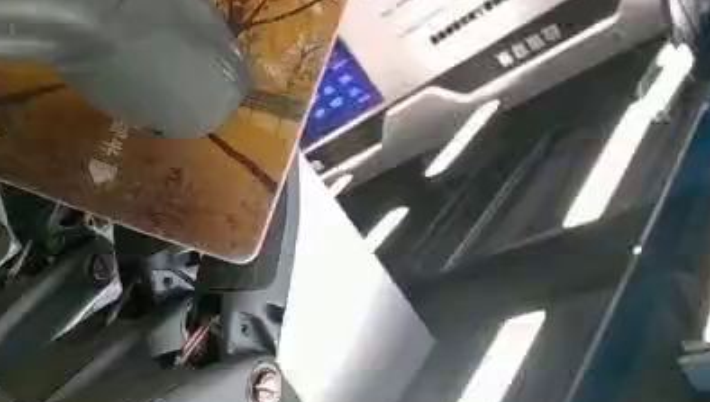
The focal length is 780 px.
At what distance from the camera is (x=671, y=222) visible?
3.366m

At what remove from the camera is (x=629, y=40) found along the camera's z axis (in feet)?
20.150

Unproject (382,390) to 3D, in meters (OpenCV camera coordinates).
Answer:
(0.113, 0.890, 3.727)

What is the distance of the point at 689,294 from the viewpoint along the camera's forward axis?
10.413ft

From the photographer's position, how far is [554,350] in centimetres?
341.8

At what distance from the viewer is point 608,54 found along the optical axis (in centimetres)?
627.1

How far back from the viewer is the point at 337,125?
7580 mm

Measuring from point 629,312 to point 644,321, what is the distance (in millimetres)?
92

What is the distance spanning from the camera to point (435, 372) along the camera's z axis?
12.518 ft

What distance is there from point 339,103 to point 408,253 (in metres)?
2.758

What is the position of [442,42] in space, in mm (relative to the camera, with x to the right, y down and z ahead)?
(732, -1402, 7108)

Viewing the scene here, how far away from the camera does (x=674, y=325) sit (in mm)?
3021

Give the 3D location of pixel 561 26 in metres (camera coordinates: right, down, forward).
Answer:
(1.607, -1.403, 6.591)

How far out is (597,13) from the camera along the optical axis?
6425 mm
